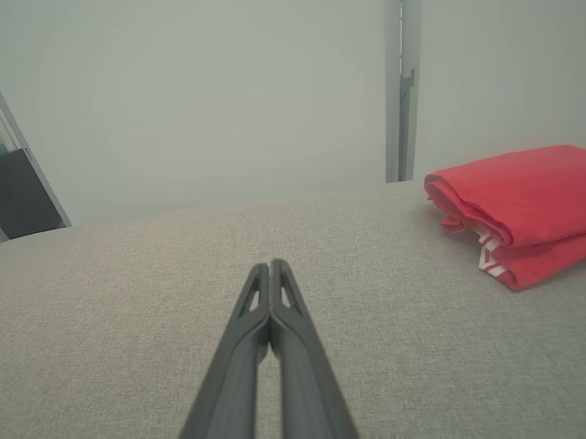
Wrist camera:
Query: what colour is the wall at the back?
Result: the wall is a pale greyish white.
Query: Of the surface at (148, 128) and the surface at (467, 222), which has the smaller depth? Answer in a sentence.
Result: Between the surface at (148, 128) and the surface at (467, 222), the one closer to the camera is the surface at (467, 222).
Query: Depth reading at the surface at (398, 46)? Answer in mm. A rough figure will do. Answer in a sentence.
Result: Looking through the camera, the surface at (398, 46) is about 675 mm away.
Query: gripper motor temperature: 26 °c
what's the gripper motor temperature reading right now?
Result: 26 °c
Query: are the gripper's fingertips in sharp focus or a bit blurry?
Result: a bit blurry
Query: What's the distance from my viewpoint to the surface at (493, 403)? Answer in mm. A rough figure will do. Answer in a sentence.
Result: The estimated depth of the surface at (493, 403) from the camera is 172 mm.
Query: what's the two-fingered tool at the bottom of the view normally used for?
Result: gripping and picking things up
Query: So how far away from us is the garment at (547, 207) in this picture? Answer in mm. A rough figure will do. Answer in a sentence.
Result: By my estimate, the garment at (547, 207) is 274 mm from the camera.
